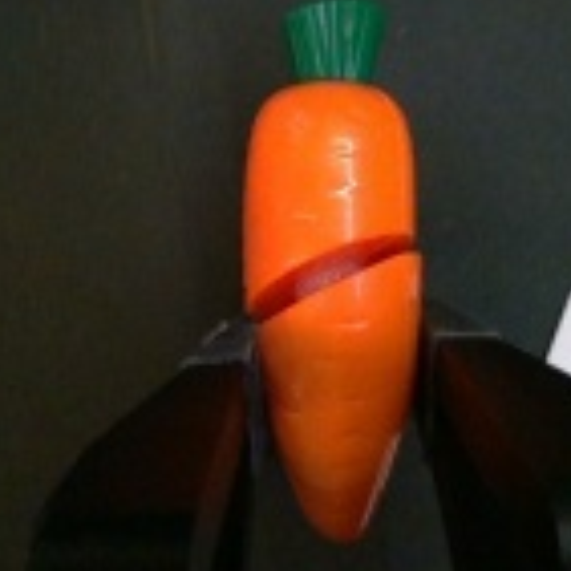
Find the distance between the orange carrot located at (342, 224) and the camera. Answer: 11.7 centimeters
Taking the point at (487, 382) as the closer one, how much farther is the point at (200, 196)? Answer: 7.9 centimeters
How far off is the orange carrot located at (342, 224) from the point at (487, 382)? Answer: 3.4 centimeters
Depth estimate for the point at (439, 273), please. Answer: 17.4 centimeters
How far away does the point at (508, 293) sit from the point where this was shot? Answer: 17.3 centimeters
